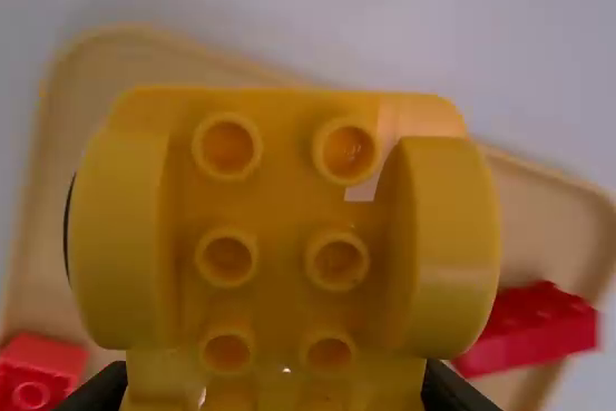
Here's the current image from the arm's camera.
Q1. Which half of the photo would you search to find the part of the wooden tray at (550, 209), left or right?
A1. right

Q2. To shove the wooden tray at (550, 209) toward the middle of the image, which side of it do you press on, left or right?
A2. right

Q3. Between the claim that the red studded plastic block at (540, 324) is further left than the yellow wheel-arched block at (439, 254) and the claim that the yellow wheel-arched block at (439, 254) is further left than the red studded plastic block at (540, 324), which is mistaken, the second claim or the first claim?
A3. the first claim

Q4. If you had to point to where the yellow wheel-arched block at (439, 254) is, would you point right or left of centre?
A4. right

